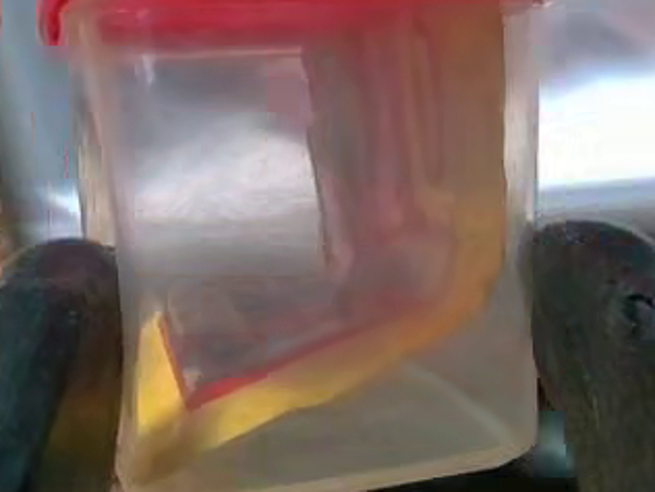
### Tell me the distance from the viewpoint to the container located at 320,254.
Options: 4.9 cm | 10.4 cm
10.4 cm

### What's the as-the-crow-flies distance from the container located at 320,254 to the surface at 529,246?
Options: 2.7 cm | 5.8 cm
2.7 cm

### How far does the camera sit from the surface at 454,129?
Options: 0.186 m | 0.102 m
0.102 m

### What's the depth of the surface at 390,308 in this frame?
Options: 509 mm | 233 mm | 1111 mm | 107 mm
107 mm

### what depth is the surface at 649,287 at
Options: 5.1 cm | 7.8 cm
7.8 cm

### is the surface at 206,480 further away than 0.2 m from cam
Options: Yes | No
No

